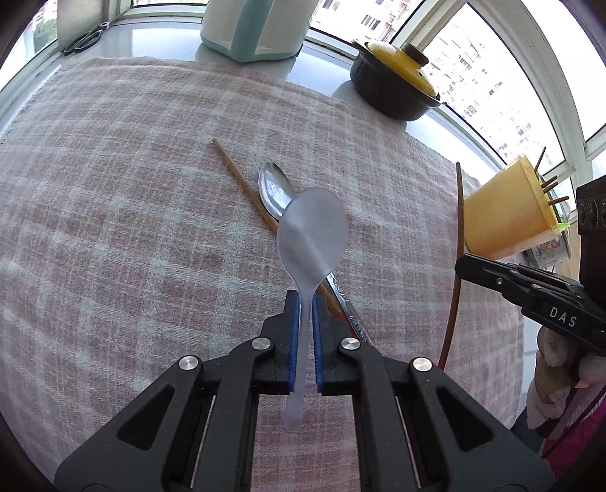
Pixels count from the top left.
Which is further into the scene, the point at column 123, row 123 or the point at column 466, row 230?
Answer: point at column 466, row 230
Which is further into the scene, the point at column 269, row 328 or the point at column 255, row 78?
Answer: point at column 255, row 78
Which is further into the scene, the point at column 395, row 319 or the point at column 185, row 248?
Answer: point at column 395, row 319
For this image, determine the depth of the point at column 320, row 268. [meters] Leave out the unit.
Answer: 0.143
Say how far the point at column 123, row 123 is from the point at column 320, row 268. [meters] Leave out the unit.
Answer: 0.222
